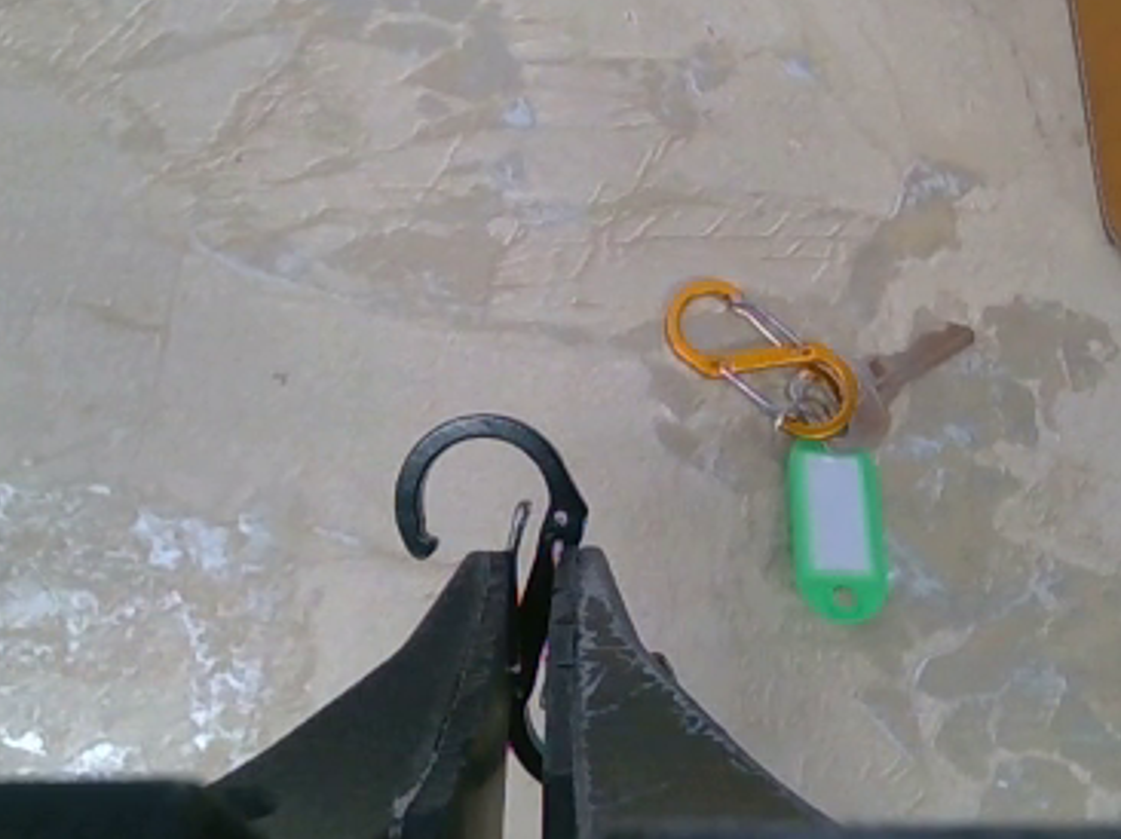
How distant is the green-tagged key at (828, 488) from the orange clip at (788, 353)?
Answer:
Approx. 3.4 cm.
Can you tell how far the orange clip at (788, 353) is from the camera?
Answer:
Approx. 29.1 cm.
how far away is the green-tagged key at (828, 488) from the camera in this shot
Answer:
Approx. 28.6 cm.
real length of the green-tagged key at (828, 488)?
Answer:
Approx. 4.0 cm.
